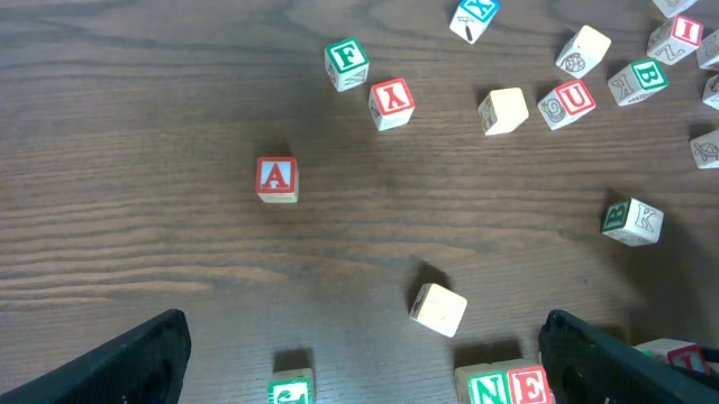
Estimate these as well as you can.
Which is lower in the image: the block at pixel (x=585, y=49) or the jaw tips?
the jaw tips
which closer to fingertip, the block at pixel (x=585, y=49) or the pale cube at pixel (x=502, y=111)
the pale cube
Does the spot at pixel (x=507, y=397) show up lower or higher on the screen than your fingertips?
lower
